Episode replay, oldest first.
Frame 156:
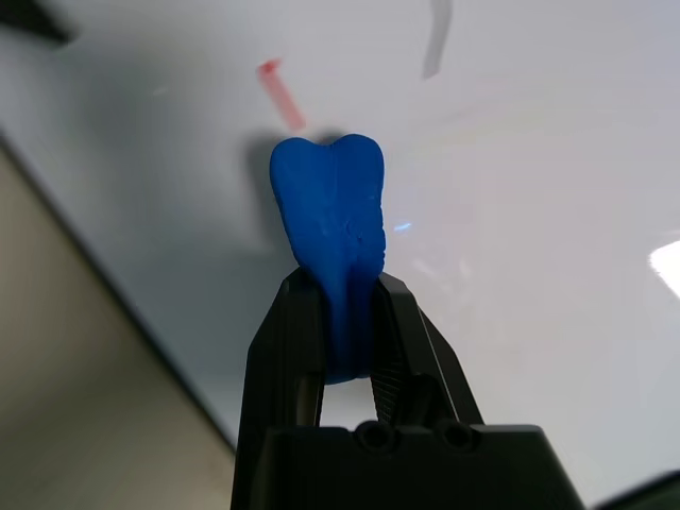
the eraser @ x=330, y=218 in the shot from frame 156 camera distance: 120 millimeters
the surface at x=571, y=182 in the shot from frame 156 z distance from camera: 156 millimeters
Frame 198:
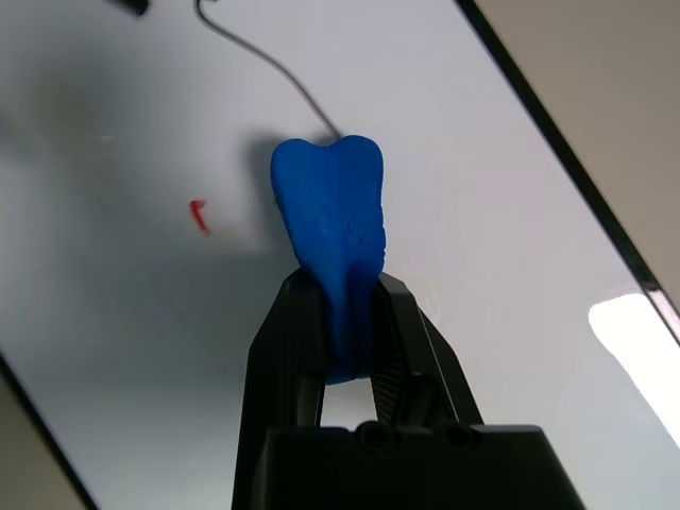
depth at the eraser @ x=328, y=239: 118 millimeters
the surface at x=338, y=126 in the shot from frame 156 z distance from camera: 155 millimeters
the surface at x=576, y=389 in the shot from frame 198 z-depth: 177 millimeters
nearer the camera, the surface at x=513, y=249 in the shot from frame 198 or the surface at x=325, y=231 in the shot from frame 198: the surface at x=325, y=231 in the shot from frame 198
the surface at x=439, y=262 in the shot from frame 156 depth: 166 millimeters
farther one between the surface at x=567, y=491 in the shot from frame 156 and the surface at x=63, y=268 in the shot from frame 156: the surface at x=63, y=268 in the shot from frame 156
